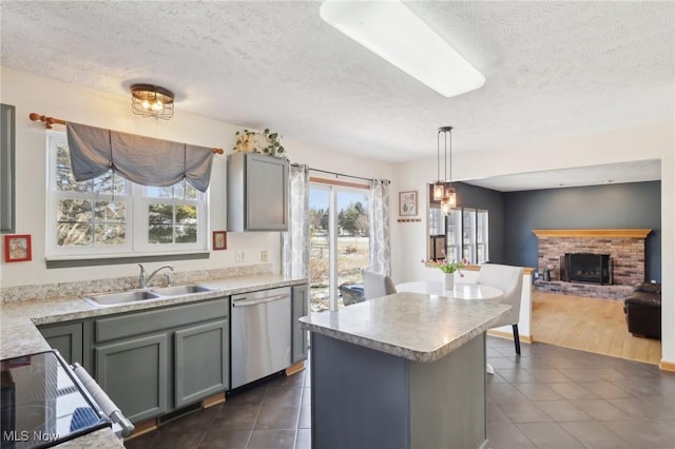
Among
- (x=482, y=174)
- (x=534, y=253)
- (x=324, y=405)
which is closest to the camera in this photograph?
(x=324, y=405)

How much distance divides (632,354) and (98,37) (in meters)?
5.31

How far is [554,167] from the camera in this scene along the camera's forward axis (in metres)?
3.99

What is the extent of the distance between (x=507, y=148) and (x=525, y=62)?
92.2 inches

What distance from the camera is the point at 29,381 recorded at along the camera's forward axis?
43.3 inches

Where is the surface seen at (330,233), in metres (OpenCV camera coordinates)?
(-0.09, 0.12, 4.61)

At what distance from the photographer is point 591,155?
3.76m

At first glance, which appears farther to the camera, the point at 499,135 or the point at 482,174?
the point at 482,174

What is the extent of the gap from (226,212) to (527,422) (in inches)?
117

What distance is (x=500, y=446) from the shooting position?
2182mm

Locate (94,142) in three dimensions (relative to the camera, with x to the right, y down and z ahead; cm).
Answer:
(-173, -58, 250)

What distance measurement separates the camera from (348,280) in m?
4.82

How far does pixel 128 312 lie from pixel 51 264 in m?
0.72

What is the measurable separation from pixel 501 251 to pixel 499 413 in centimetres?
659

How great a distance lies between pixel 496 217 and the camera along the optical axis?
8.25m

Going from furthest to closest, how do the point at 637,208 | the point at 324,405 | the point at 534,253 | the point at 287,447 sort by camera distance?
the point at 534,253 > the point at 637,208 > the point at 287,447 > the point at 324,405

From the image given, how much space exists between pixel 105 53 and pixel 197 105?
89 cm

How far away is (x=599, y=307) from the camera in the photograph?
6180 millimetres

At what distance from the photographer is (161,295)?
264cm

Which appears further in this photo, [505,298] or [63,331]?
[505,298]

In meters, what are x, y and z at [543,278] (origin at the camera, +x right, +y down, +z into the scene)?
(4.58, 1.21, 7.80)

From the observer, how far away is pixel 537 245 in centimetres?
808
